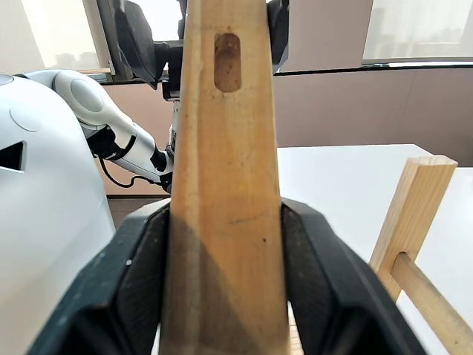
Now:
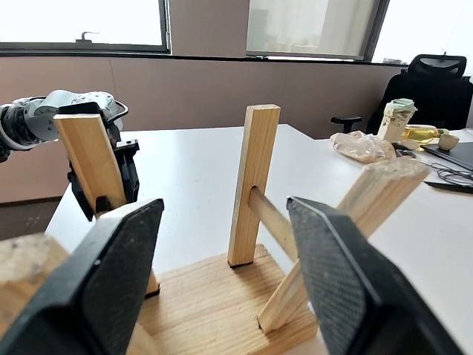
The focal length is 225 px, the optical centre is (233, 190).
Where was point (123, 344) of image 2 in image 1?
on the gripper
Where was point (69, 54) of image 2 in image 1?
hidden
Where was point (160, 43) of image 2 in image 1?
hidden
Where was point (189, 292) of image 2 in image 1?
hidden
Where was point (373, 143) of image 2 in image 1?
out of view
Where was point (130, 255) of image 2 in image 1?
on the gripper
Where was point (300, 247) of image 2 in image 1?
on the gripper
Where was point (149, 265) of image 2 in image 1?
on the gripper
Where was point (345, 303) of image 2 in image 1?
on the gripper
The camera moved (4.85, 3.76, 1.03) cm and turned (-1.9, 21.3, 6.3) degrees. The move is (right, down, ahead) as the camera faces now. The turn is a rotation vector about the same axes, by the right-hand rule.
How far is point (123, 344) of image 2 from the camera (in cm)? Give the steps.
In image 1: it moves with the camera, so can't triangulate
Depth: about 6.9 cm
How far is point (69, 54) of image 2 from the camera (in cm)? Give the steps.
In image 1: hidden, so can't triangulate
Depth: about 106.5 cm
